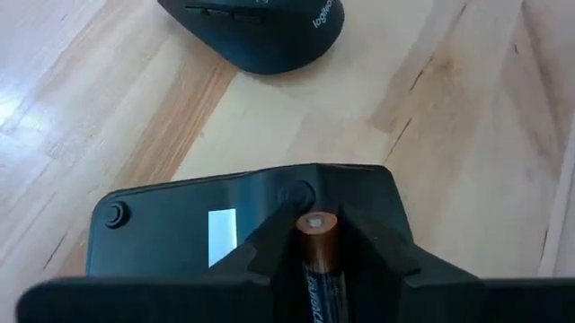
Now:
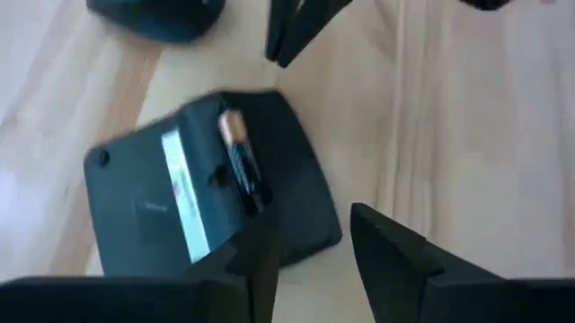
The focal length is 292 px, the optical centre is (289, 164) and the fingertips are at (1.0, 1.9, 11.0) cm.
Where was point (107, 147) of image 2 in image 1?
[128, 198]
